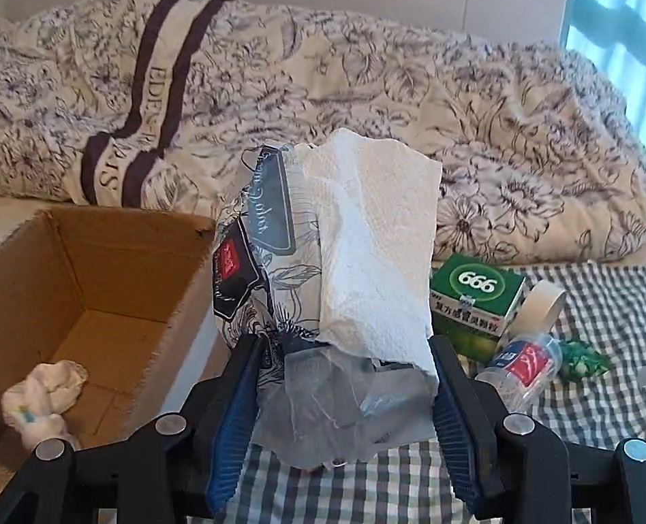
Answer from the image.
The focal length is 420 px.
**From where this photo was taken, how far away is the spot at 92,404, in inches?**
About 14.1 inches from the camera.

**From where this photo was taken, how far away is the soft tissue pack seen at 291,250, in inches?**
About 4.4 inches from the camera.

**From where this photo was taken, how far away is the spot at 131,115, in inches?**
About 29.1 inches from the camera.

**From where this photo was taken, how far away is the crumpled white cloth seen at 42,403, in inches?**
About 12.5 inches from the camera.

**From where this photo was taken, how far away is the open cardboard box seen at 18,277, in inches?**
About 13.6 inches from the camera.

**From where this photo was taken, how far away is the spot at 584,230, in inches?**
About 20.5 inches from the camera.

